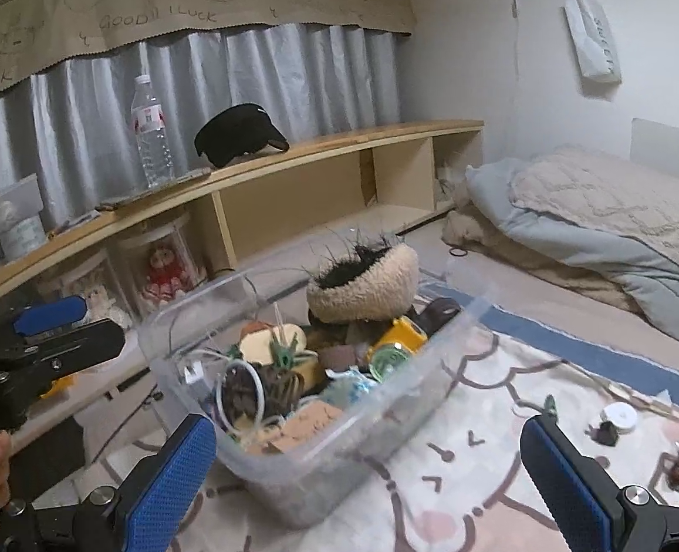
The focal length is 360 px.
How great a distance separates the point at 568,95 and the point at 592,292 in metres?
0.71

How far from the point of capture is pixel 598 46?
0.69 meters

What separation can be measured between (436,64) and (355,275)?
1.22 metres

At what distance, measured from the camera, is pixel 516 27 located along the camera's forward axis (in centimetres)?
93.1

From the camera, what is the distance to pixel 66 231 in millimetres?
497

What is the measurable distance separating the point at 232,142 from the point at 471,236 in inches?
24.46

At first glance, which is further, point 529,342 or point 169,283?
point 169,283

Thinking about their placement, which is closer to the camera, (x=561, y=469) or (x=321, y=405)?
(x=561, y=469)

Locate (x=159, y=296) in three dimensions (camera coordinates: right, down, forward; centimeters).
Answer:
(-38.8, 3.5, 71.4)

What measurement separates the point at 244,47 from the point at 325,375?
3.129ft

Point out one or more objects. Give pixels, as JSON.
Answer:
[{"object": "clear bin", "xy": [179, 321]}]

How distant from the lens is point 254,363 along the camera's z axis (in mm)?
392

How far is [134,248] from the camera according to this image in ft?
2.21

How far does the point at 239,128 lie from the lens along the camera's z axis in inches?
26.66

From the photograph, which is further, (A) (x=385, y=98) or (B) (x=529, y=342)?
(A) (x=385, y=98)

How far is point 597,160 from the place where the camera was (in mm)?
760

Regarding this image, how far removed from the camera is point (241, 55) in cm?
89.1

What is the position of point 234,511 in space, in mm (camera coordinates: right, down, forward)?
(-132, 274, 352)
